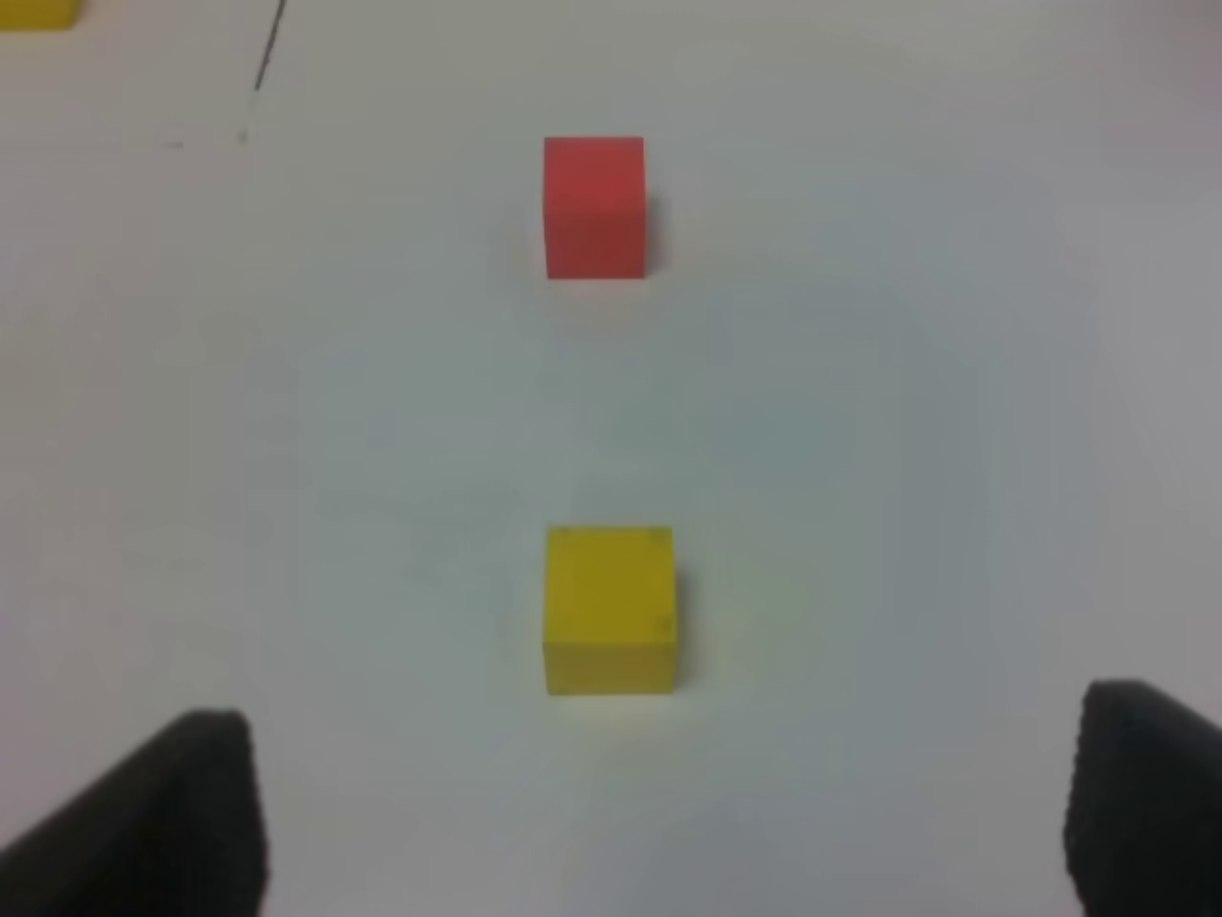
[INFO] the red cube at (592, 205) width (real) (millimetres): 39
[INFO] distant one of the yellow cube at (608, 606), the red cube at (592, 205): red cube
